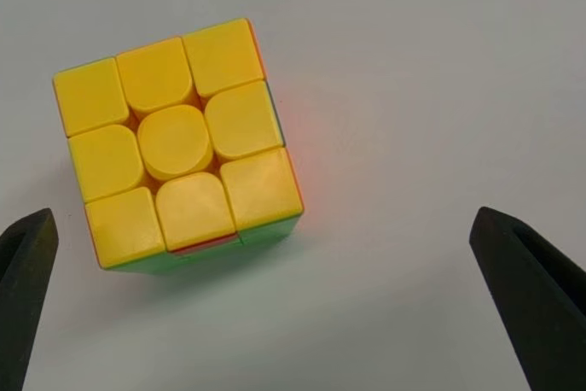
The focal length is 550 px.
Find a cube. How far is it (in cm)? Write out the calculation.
Position in the image: (166, 107)
Opposite edges: (77, 179), (278, 123)
Apparent size = sqrt((278 - 77)^2 + (179 - 123)^2) = 209 px
Actual size ≈ 5.5 cm
Distance = focal length * actual size / apparent size = 550 * 5.5 / 209 = 14.5 cm
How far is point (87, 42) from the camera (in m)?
0.208
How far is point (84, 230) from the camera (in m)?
0.204
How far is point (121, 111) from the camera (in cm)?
14.6
